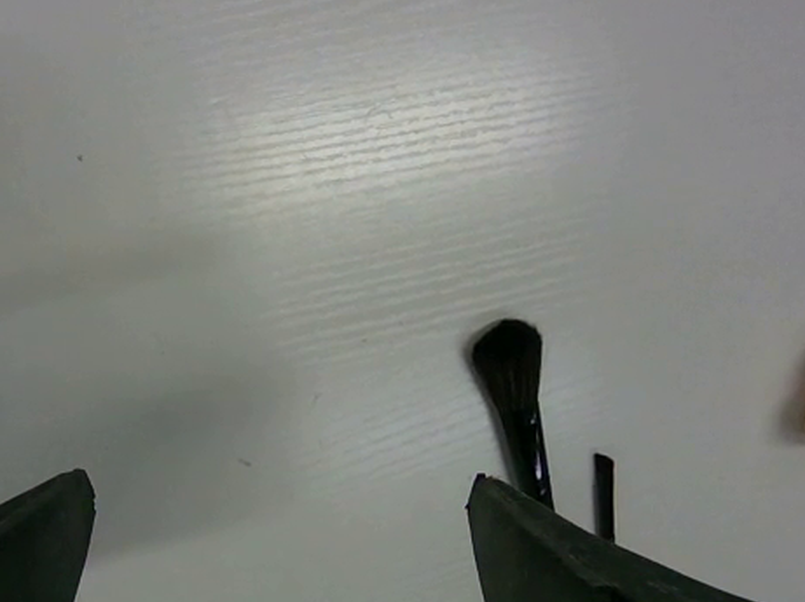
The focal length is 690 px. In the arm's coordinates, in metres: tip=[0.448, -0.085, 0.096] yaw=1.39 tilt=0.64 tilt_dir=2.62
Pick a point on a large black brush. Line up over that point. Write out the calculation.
Large black brush: at (507, 349)
Where the gripper would land: (228, 393)
Gap right in the picture ≈ 0.097 m
Gap up in the picture ≈ 0.011 m
Picture right, in the arm's axes = (cos(yaw), sin(yaw)) = (cos(1.39), sin(1.39)) = (0.180, 0.984)
Picture up, in the arm's axes = (-sin(yaw), cos(yaw)) = (-0.984, 0.180)
Move = gap right × picture right + gap up × picture up = 0.097 × (0.180, 0.984) + 0.011 × (-0.984, 0.180) = (0.007, 0.097) m
New position = tip + move = (0.448, -0.085) + (0.007, 0.097) = (0.455, 0.012) m
Length of the move = √(0.007² + 0.097²) = 0.097 m
Lined up before the move (within 0.02 m)? 0.097 ≥ 0.02, so no
